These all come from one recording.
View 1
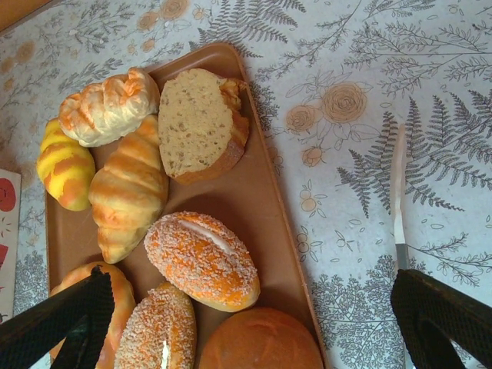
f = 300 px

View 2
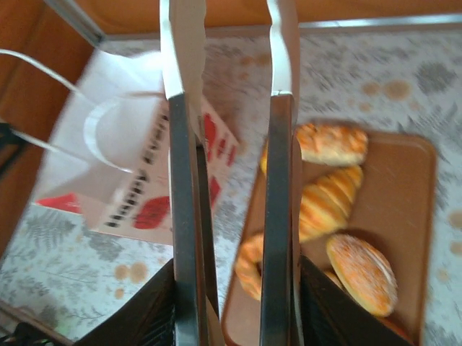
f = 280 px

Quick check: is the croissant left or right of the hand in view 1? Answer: left
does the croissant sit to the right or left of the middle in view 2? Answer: right
